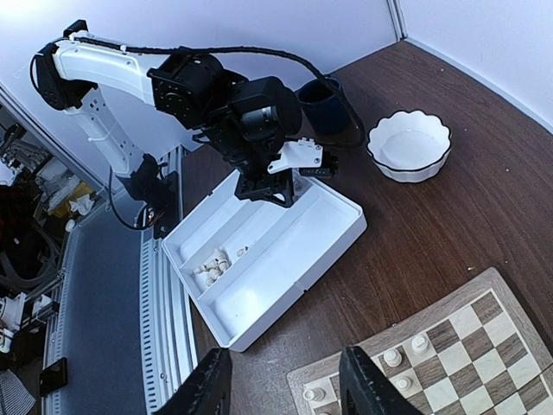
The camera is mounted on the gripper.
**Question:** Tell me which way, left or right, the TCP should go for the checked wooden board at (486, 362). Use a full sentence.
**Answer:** The lateral correction needed for the checked wooden board is to the right.

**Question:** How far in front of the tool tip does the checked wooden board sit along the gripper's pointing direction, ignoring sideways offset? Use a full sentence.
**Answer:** The axial distance from the jaws to the checked wooden board is 8.0 centimetres.

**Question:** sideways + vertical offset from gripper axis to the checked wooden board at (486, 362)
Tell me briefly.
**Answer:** Shift 21.9 centimetres right and 15.9 centimetres down.

